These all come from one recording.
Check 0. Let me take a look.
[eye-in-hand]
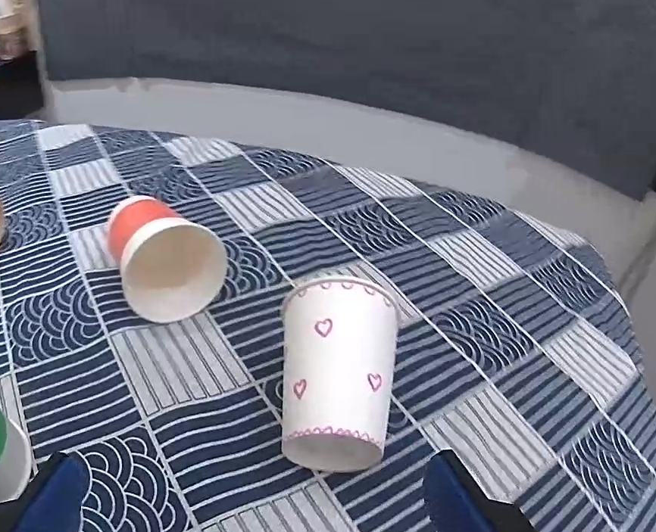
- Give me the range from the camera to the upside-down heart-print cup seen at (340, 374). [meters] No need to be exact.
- about 0.23 m
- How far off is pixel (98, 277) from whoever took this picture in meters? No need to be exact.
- about 0.33 m
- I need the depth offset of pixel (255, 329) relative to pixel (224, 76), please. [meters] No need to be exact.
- about -0.42 m
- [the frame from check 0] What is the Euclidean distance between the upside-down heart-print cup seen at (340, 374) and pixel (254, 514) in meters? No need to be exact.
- about 0.09 m
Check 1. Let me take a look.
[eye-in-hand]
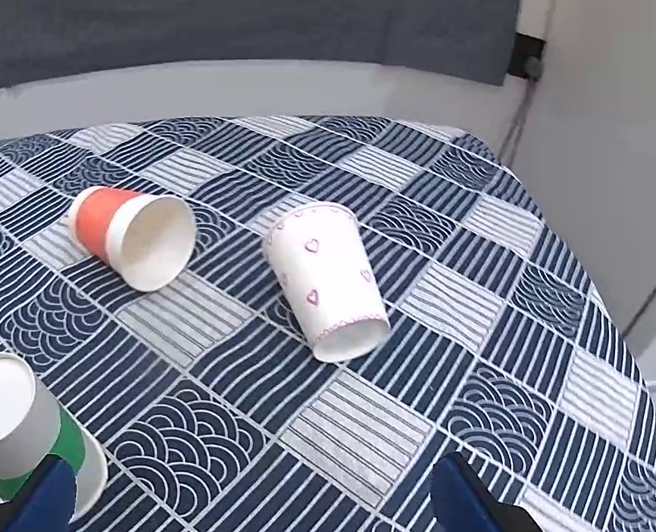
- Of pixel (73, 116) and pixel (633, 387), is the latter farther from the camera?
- no
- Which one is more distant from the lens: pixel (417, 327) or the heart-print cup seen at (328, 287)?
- pixel (417, 327)
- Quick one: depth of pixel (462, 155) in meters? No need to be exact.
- about 0.56 m
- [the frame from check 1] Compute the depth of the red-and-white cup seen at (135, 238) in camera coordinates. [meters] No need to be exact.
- about 0.31 m
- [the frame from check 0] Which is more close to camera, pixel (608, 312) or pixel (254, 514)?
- pixel (254, 514)
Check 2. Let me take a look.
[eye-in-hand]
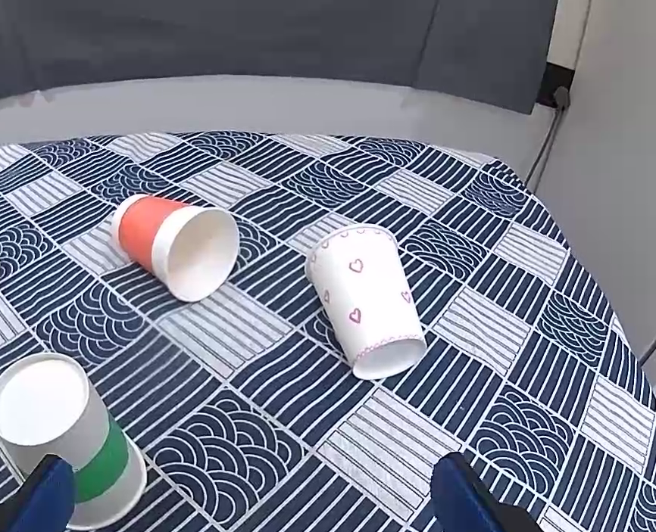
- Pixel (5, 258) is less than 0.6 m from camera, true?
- yes
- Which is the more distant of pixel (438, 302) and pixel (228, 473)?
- pixel (438, 302)
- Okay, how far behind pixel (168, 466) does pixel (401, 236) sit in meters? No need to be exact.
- about 0.21 m
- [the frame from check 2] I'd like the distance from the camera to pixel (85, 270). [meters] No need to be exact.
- about 0.36 m
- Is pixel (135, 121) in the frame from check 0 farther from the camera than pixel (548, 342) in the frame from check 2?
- yes
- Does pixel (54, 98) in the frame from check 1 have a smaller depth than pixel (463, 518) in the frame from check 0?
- no
